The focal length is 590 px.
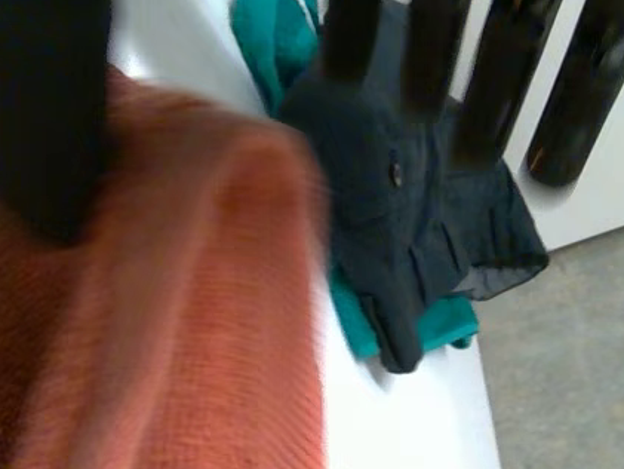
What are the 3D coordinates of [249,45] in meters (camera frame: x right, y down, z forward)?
(-0.038, -0.116, 0.362)

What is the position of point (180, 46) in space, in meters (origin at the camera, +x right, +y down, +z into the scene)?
(-0.066, -0.094, 0.297)

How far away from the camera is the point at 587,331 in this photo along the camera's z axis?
0.700 metres

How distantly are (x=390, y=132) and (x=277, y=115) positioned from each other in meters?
0.073

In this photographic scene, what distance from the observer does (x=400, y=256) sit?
14.62 inches

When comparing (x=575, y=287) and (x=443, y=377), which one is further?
(x=575, y=287)

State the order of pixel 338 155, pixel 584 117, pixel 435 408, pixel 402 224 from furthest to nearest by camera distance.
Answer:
pixel 435 408, pixel 402 224, pixel 338 155, pixel 584 117

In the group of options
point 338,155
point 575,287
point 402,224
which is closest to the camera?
point 338,155

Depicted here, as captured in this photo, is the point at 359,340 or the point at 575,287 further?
the point at 575,287

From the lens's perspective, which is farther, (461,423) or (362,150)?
(461,423)

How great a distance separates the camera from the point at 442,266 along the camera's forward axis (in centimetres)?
48.9

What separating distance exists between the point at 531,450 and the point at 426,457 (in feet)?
0.964

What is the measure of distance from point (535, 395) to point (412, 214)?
0.366 m

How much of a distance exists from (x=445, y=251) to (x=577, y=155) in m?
0.386

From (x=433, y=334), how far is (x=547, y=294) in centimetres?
36.3

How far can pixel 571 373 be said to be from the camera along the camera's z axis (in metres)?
0.674

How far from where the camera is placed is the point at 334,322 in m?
0.344

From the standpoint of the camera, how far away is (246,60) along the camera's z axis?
36.6cm

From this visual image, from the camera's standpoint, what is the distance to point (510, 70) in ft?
0.411

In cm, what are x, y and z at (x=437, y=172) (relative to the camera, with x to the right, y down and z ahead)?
(10.7, -5.2, 49.1)

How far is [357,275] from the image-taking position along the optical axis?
1.141 feet

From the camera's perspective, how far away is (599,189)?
728mm

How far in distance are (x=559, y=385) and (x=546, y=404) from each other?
0.030 metres
